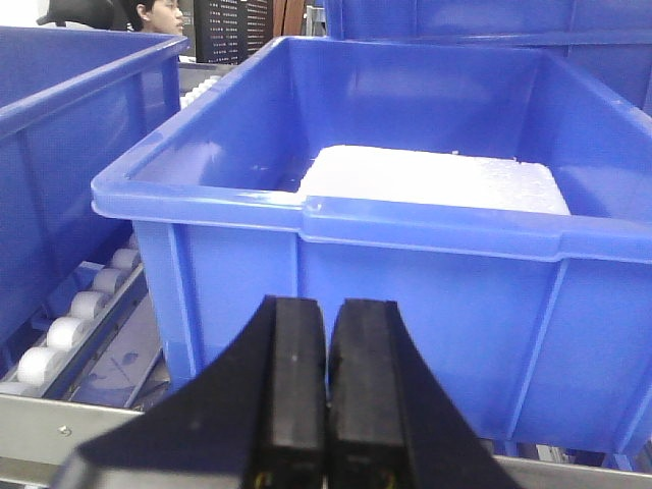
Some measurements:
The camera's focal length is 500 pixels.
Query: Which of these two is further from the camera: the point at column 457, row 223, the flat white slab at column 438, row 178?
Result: the flat white slab at column 438, row 178
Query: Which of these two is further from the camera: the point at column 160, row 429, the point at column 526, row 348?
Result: the point at column 526, row 348
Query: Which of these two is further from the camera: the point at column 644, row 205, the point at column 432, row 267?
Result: the point at column 644, row 205
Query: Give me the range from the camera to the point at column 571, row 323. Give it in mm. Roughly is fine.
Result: 271 mm
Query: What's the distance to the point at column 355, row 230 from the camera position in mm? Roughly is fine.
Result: 238 mm
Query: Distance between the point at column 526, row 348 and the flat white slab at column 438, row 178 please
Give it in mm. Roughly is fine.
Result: 240 mm
